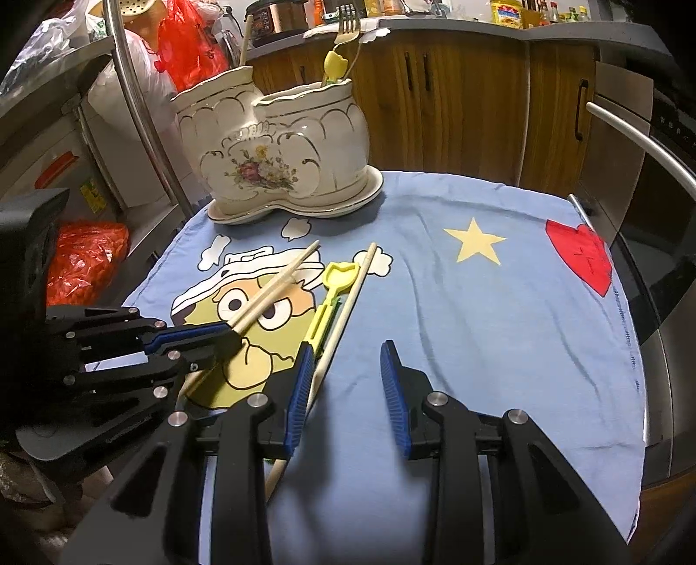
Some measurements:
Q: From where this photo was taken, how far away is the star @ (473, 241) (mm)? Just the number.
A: 190
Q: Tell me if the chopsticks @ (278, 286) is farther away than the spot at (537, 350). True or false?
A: true
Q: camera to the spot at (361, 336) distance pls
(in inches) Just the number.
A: 6.1
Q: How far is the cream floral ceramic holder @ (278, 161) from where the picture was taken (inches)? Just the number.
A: 7.3
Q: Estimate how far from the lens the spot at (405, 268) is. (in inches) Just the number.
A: 7.3
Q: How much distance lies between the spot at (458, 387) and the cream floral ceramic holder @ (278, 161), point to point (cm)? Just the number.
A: 19.5
